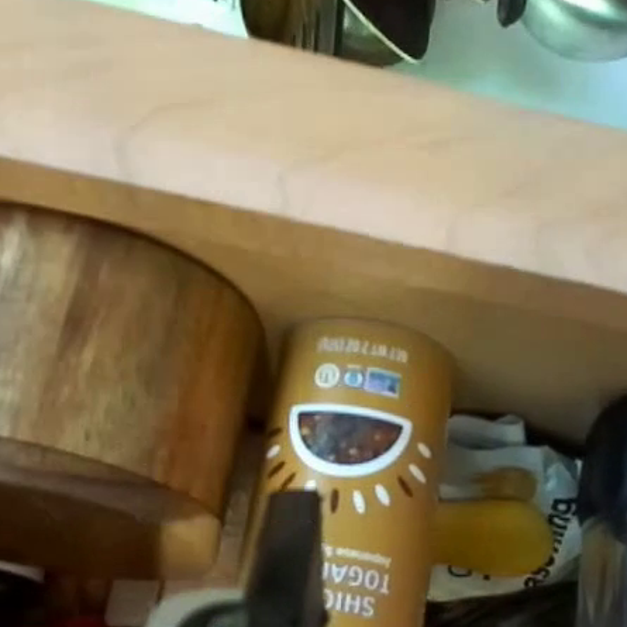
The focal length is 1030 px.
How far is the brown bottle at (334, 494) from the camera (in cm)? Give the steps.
Real size ≈ 4.4 cm
Edge pixels: (263, 486), (435, 506)
Apparent size = √((435 - 263)² + (506 - 486)²) = 173 px
Distance = focal length × real size / apparent size = 1030 × 4.4 / 173 = 26.2 cm
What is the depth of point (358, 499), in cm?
25.3
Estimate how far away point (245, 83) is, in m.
0.221
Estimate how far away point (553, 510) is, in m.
0.337
